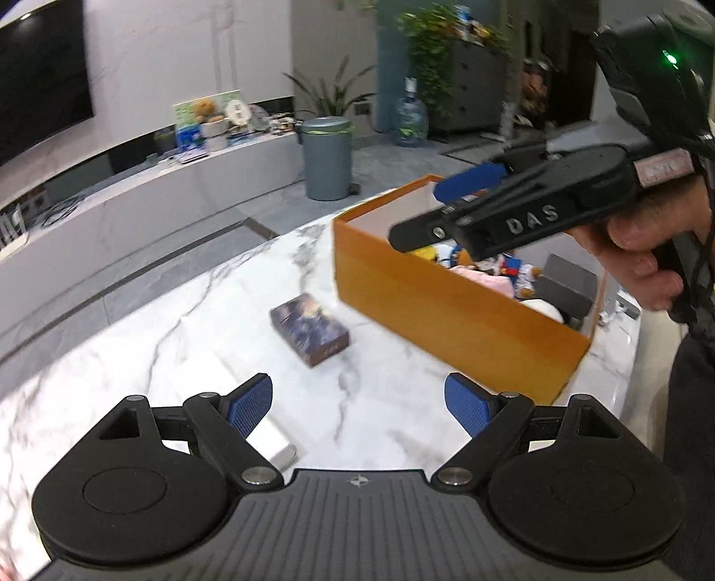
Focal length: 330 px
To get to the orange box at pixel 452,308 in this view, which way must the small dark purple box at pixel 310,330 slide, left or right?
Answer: right
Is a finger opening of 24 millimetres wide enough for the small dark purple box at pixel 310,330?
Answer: no
